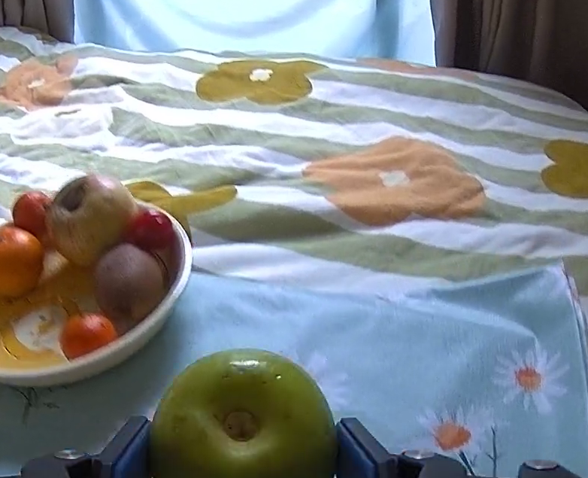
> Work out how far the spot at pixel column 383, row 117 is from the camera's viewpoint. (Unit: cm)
Approximately 104.1 cm
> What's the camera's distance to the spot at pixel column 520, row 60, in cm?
Approximately 134.5 cm
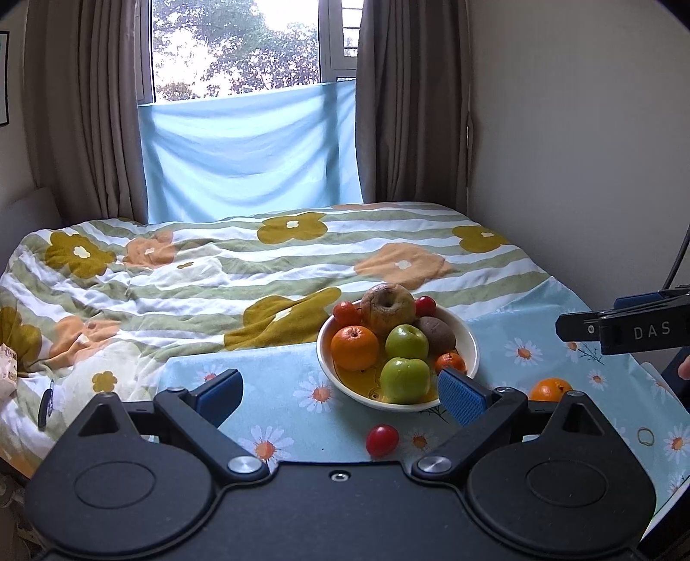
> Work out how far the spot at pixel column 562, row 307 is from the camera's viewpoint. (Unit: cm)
Approximately 47.3 cm
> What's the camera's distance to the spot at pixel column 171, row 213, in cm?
Approximately 147.5 cm
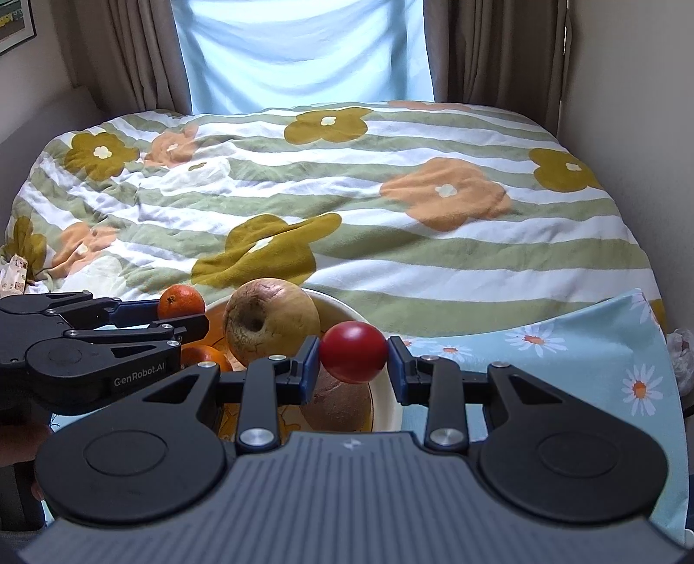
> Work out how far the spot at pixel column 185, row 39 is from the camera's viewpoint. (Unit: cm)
Approximately 106.0 cm
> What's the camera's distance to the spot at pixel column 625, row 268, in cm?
Approximately 44.7 cm
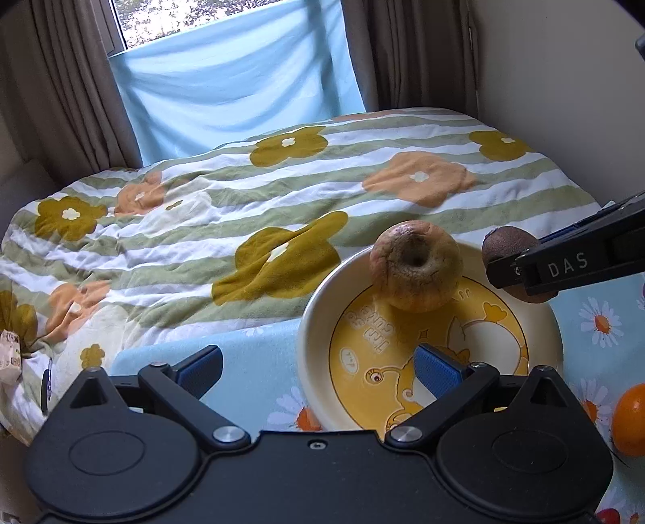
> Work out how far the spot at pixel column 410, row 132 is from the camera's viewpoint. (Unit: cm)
Approximately 87.9 cm
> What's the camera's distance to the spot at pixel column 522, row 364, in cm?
Approximately 18.4 cm
